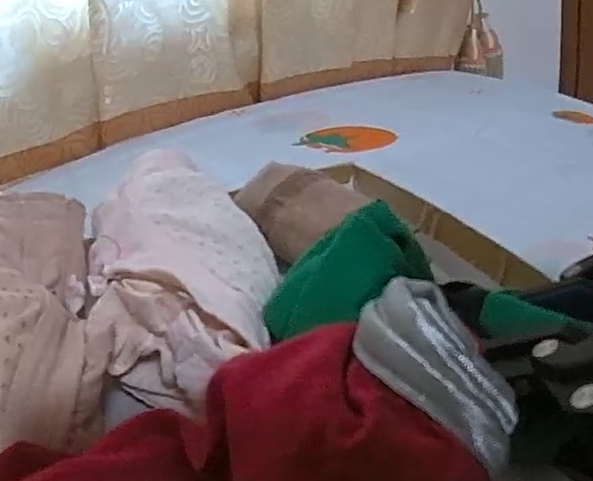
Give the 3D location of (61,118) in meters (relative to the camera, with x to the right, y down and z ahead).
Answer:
(-0.220, -0.127, 0.477)

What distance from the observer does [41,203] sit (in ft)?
0.612

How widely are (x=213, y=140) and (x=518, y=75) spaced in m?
0.569

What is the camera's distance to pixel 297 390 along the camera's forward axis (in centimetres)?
9.7

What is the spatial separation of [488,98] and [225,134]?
10.47 inches

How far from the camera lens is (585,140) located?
0.403 metres

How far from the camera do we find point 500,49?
0.732m

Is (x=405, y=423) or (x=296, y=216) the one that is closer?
(x=405, y=423)

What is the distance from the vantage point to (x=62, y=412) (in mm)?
133

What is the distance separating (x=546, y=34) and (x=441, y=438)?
2.971 feet

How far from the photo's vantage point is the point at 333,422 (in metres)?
0.091

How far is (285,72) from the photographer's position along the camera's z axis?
57.7 centimetres

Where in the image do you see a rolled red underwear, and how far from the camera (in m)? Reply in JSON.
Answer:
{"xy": [328, 456], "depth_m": 0.086}

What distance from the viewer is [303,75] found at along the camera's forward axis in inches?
23.22

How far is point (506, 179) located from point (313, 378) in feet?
0.901

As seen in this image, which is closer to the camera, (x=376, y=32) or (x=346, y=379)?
(x=346, y=379)

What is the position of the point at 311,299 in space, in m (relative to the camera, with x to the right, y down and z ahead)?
(0.004, 0.018, 0.160)

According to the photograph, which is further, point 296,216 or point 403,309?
point 296,216
